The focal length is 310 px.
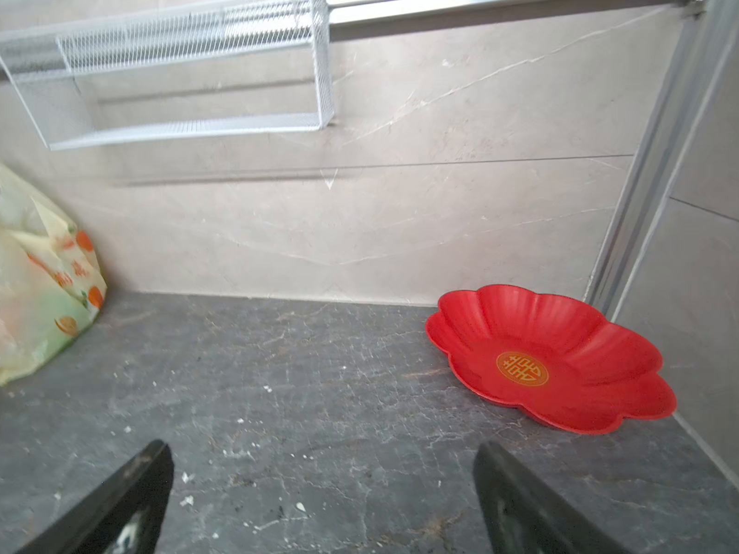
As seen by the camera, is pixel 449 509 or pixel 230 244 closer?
pixel 449 509

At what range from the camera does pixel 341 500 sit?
11.59 inches

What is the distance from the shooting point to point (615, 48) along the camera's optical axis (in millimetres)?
442

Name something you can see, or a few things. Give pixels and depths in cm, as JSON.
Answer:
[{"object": "plate", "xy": [596, 330], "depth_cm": 46.4}]

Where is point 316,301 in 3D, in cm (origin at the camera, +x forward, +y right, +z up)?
(58.4, -10.5, -4.4)

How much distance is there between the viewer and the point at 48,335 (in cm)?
43.0

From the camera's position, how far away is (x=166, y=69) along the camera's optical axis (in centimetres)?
45.7

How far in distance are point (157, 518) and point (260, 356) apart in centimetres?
39.6

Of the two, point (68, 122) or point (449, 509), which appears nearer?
point (449, 509)

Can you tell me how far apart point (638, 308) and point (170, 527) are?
2.167 feet

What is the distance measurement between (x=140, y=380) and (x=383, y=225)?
43.9cm

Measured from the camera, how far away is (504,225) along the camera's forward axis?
544mm

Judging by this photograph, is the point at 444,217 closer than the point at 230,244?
Yes

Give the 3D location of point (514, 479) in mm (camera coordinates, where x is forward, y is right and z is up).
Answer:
(82, 35, -47)

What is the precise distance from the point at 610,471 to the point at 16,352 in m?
0.763

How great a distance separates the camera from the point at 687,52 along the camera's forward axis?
0.432 m

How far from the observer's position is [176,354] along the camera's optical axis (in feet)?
1.484

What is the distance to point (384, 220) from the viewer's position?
549 mm
